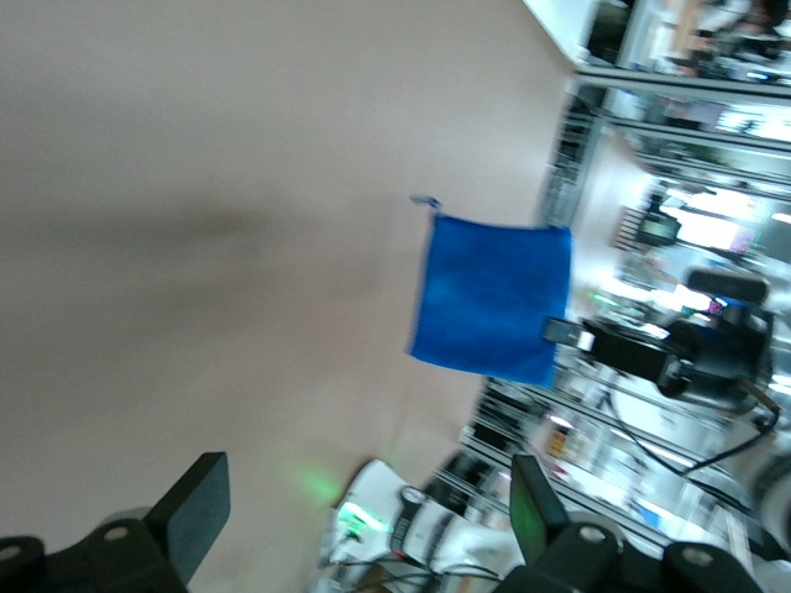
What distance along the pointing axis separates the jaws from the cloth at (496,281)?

roughly 28.8 centimeters

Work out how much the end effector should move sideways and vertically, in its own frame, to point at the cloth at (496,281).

right 10.0 centimeters; up 5.7 centimeters

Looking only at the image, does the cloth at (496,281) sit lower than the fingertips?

no

